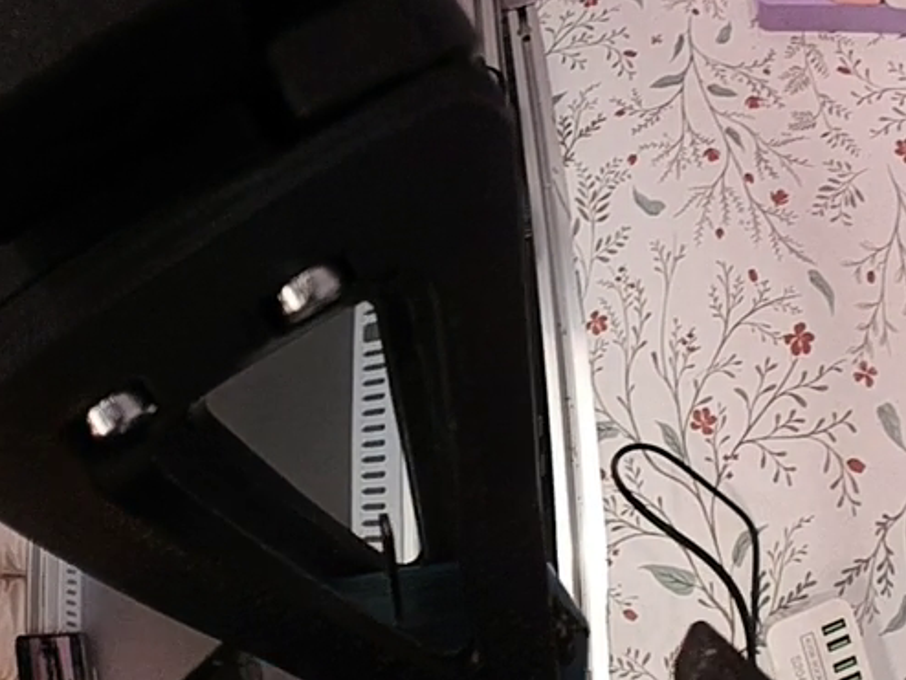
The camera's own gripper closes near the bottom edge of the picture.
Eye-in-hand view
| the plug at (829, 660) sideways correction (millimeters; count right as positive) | 187 |
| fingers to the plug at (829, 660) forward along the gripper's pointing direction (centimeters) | 9.8 |
